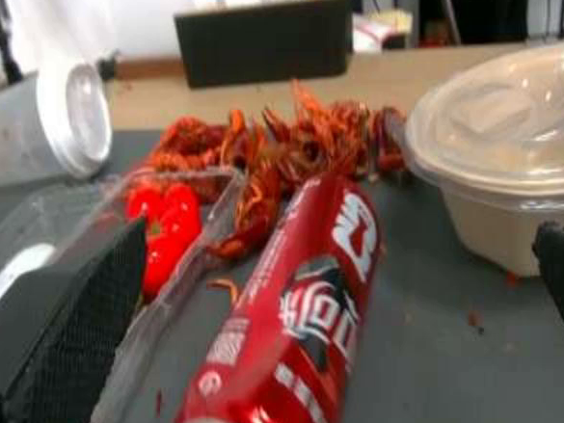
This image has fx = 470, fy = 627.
Input: Let me know the depth of the can seen at (284, 356).
Output: 17.0 centimeters.
Input: Let me know the depth of point (13, 352).
Output: 7.5 centimeters.
Input: Let me know the depth of point (327, 231).
Output: 22.3 centimeters.
Input: Let me know the depth of point (379, 383).
Output: 22.1 centimeters.
Input: Let me know the depth of point (421, 224).
Output: 31.7 centimeters.
Input: Let me know the depth of point (389, 232).
Output: 31.5 centimeters.
Input: For this image, is the camera closer to point (261, 150) or not, when compared with point (2, 198)? (yes/no)
Output: Yes.
Input: how far point (379, 383) from the can seen at (284, 356)
Output: 7.2 centimeters.
